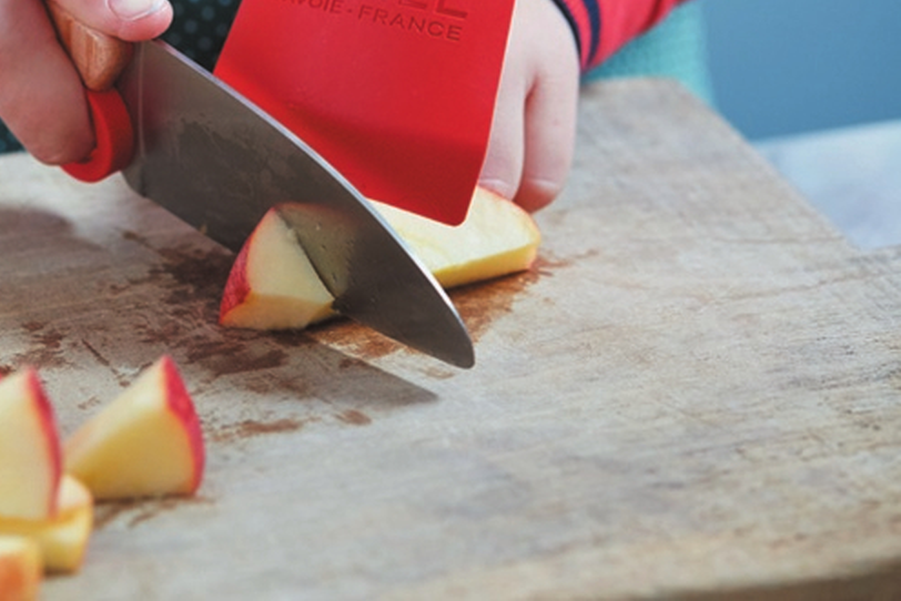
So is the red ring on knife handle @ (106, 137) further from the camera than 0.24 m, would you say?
Yep
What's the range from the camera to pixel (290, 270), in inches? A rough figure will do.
Pixel (290, 270) sits about 21 in away.
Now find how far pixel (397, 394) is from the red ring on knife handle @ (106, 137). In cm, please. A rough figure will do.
approx 10 cm
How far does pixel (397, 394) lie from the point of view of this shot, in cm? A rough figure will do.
The depth is 51 cm.
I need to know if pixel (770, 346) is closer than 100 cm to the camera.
Yep
